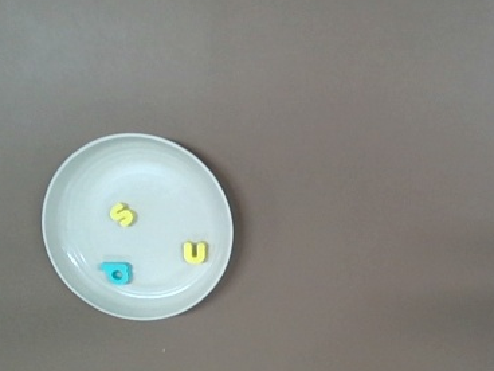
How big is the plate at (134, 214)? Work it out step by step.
True size ≈ 19.8 cm
Edges: (42, 226), (232, 226)
Size in pixels = 232 - 42 = 190 px
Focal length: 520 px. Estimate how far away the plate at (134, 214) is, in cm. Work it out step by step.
Distance from the camera = focal length × true size / size in pixels = 520 × 19.8 / 190 = 54.2 cm
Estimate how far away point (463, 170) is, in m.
0.555
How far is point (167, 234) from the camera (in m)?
0.559
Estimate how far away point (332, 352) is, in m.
0.591
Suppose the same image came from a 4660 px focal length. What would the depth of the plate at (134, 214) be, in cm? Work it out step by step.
Distance from the camera = focal length × true size / size in pixels = 4660 × 19.8 / 190 = 485.6 cm
